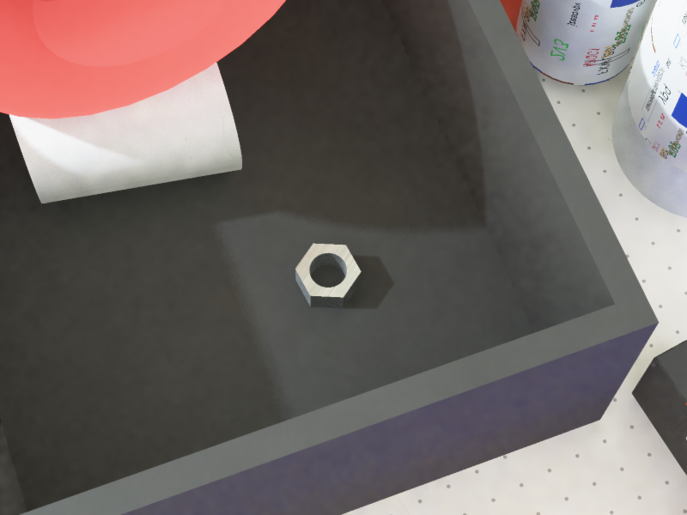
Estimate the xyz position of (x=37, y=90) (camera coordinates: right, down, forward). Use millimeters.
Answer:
(-126, -69, 580)

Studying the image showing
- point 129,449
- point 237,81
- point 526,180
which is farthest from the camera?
point 237,81

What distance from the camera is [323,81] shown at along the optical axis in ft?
2.266

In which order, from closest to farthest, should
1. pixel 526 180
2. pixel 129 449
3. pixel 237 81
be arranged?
1. pixel 526 180
2. pixel 129 449
3. pixel 237 81

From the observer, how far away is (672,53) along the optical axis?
580mm

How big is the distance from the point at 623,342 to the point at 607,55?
0.191 m

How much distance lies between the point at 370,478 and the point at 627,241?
18.2cm

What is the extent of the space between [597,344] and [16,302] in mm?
273

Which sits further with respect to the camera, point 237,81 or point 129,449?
point 237,81

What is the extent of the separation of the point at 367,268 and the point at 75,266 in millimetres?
134

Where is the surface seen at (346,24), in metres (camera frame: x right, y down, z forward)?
(0.002, -0.116, 0.704)

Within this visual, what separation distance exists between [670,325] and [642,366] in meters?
0.024

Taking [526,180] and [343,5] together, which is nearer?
[526,180]

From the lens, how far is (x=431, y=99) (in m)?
0.680

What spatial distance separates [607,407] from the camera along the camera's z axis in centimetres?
61.0

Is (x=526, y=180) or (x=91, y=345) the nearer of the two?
(x=526, y=180)

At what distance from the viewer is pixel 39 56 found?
1.983 ft

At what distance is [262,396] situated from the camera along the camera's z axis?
2.052 ft

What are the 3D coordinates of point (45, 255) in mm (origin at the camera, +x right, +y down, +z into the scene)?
(-137, -1, 652)

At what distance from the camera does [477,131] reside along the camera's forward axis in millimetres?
622

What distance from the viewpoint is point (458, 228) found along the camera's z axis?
0.660 m

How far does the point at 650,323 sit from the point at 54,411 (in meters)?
0.265

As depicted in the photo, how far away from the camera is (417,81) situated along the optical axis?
69.2 cm
